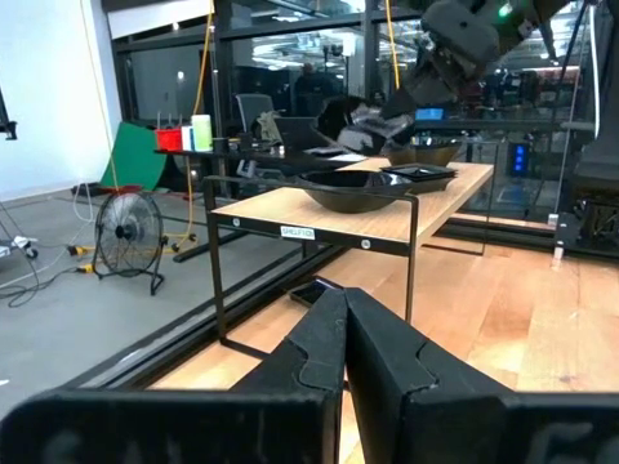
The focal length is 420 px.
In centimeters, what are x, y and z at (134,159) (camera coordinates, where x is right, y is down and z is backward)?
(-201.2, -83.8, -477.0)

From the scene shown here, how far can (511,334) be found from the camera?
0.452 m

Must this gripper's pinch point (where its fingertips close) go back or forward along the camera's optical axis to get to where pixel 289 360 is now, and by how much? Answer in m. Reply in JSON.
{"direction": "back", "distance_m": 0.043}

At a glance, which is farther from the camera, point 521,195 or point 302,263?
point 521,195

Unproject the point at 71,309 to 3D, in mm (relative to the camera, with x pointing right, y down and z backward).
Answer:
(-1394, 456, -2408)

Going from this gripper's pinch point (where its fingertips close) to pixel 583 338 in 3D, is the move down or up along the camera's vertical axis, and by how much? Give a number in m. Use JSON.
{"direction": "down", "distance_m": 0.093}

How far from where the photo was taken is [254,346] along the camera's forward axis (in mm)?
437

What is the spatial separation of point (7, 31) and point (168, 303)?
11.312 ft

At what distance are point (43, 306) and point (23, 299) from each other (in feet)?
0.632

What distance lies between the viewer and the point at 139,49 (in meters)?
4.606

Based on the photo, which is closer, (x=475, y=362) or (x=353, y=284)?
(x=475, y=362)

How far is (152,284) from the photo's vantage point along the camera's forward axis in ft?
8.720

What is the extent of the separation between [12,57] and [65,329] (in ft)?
10.800

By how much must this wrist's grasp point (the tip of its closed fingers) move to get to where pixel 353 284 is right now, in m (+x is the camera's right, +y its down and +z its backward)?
(0.052, 0.052, -0.465)

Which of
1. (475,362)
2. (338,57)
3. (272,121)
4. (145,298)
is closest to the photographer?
(475,362)

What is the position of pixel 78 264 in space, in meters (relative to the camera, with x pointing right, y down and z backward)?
(-1.741, 0.247, -3.098)

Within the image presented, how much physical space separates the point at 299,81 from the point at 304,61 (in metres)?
0.188

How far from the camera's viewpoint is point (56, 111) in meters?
4.464

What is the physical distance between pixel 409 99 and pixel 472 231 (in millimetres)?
418

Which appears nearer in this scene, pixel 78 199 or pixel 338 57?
pixel 338 57

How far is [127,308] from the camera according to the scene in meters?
2.412

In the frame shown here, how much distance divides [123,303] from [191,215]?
1668mm

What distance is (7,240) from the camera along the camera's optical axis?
330.9cm

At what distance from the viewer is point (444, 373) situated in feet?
0.202

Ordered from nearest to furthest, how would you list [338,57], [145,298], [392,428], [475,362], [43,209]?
1. [392,428]
2. [475,362]
3. [145,298]
4. [338,57]
5. [43,209]

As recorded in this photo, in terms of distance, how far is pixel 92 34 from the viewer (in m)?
4.607

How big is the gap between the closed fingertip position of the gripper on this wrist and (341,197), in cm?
28.1
